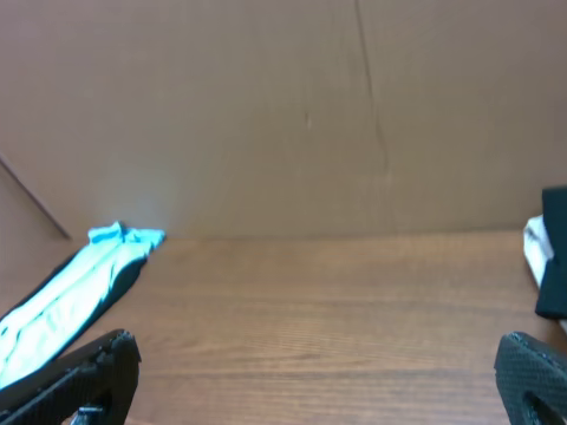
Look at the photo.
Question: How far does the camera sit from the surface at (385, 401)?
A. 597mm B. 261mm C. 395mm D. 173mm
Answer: C

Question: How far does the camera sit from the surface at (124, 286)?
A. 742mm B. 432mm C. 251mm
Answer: A

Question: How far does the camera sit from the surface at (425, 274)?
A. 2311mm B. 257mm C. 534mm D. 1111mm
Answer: C

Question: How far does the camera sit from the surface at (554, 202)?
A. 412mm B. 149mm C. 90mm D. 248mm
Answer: A

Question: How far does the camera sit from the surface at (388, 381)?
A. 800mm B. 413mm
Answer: B

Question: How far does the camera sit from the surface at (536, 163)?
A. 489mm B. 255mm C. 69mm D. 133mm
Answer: A

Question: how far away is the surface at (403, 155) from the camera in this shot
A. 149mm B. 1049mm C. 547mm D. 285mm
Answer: C

